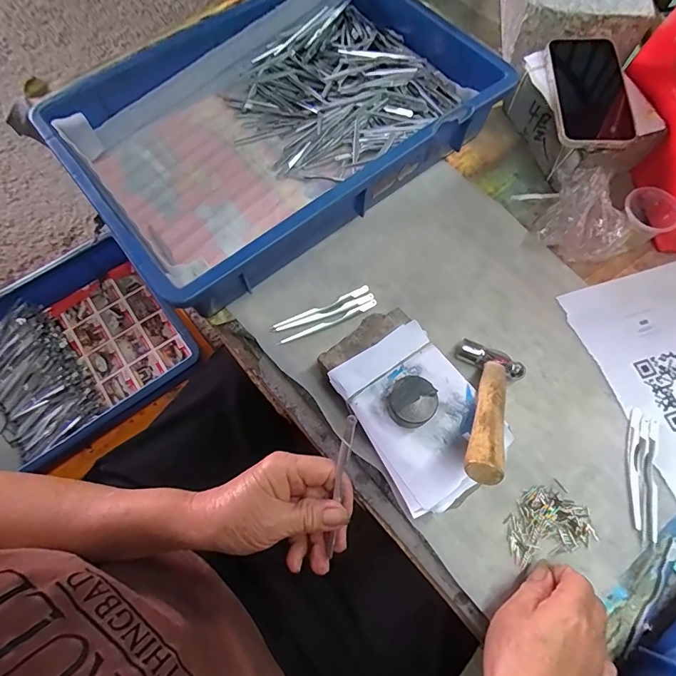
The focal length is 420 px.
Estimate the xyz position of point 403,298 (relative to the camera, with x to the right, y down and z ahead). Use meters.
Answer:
(0.066, -0.040, 0.423)

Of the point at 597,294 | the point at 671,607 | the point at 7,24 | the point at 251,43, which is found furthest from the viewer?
the point at 7,24

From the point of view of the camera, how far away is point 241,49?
1.586 feet

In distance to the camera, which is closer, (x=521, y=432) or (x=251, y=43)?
(x=521, y=432)

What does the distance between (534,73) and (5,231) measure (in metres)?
1.16

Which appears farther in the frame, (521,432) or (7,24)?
(7,24)

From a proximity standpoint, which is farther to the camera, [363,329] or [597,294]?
[597,294]

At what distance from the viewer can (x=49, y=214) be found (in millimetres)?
1036

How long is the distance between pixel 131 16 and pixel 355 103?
1.12m

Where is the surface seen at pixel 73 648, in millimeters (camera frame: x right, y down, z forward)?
(-130, 152, 205)

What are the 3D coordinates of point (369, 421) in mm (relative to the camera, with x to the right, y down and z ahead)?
(25, 67, 340)

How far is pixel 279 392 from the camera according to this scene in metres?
0.40

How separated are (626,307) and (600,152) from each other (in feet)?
0.52

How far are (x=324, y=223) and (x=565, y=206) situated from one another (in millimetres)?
247

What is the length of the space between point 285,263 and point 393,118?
22.0 centimetres

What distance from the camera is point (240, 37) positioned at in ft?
1.55

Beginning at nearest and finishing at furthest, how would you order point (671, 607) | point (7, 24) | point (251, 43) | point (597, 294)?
point (671, 607) < point (597, 294) < point (251, 43) < point (7, 24)

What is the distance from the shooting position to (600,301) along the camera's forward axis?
16.48 inches

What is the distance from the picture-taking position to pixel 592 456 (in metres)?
0.37

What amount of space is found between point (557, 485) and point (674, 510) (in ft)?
0.31

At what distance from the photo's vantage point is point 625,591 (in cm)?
33.4

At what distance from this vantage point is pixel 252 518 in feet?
0.90

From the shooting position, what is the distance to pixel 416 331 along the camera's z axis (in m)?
0.37
